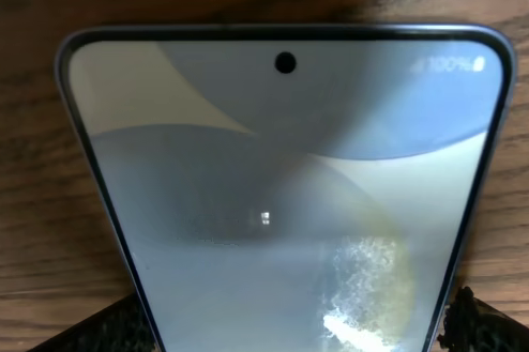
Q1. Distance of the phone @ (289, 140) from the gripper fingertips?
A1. around 5.2 centimeters

